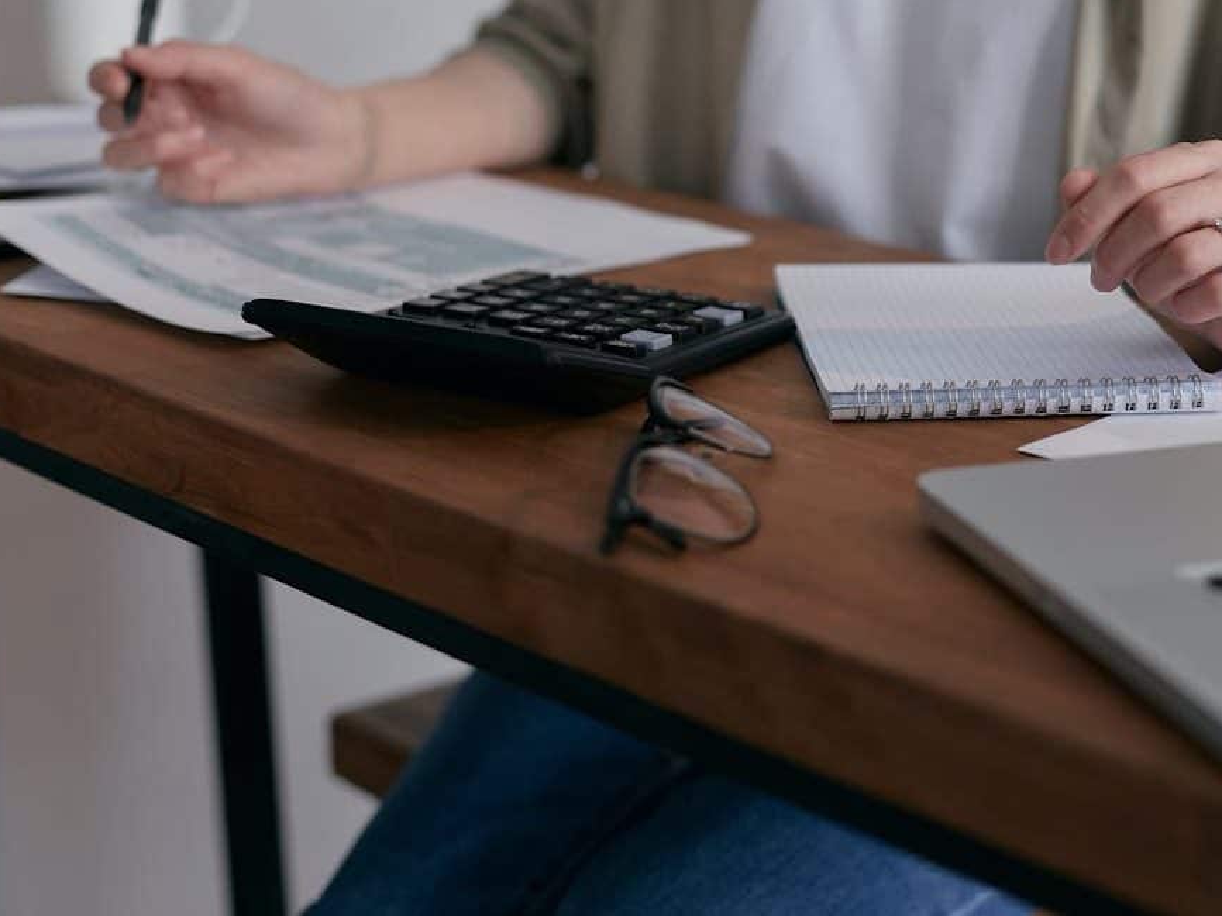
Operator: If I'm looking through this camera, how far away is pixel <978, 489>? In inches, please. Leave out the unit.
Robot: 35.8
Operator: If I'm looking through this camera, how far away is the printed document at <330, 244>? In inches, please. Leave out the unit.
Robot: 48.8
Operator: If I'm looking through this camera, how far away is the black calculator? In inches, please. Leave out the unit.
Robot: 40.2
Operator: If I'm looking through this camera, how far away is the white ceramic mug at <117, 3>? In inches, please. Leave out the unit.
Robot: 55.4
Operator: If I'm looking through this camera, how far away is pixel <116, 750>? In inches, please. Leave out the unit.
Robot: 72.0
